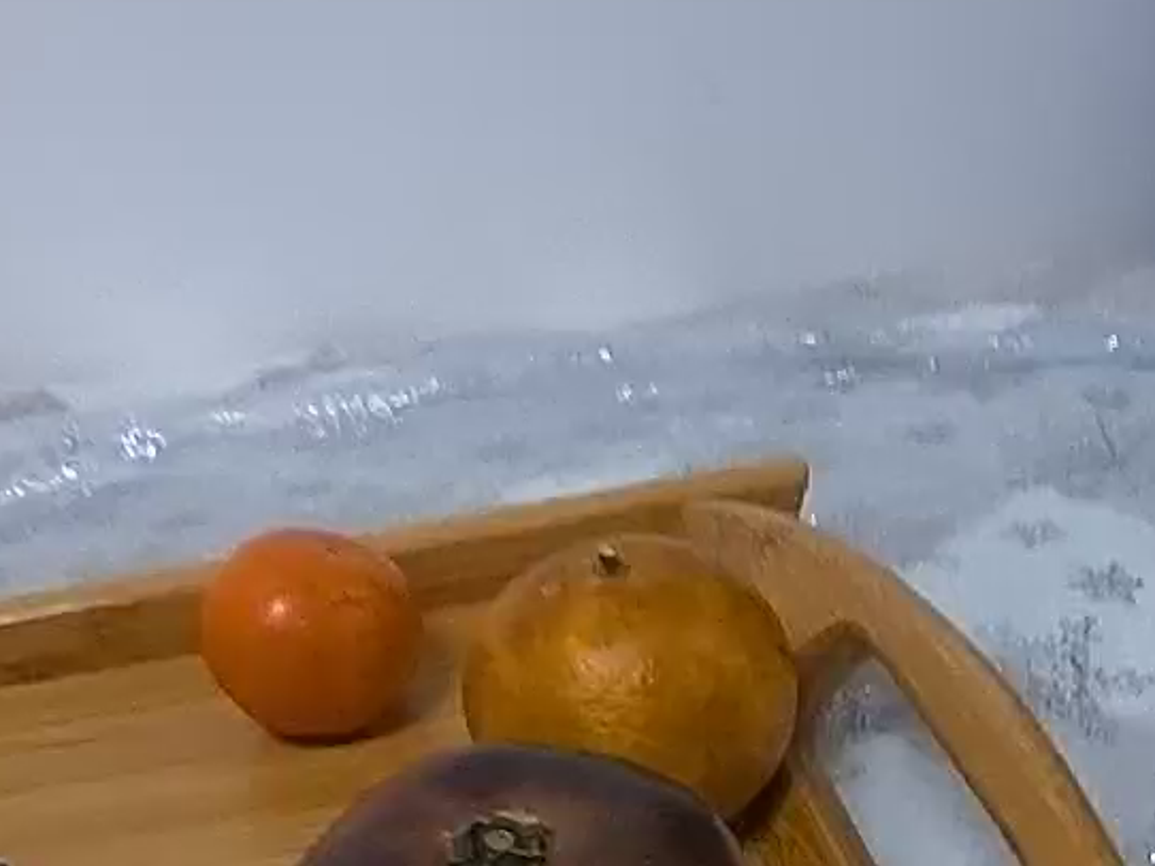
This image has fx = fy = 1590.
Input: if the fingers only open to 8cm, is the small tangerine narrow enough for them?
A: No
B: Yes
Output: B: Yes
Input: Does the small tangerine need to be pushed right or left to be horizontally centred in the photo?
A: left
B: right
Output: B: right
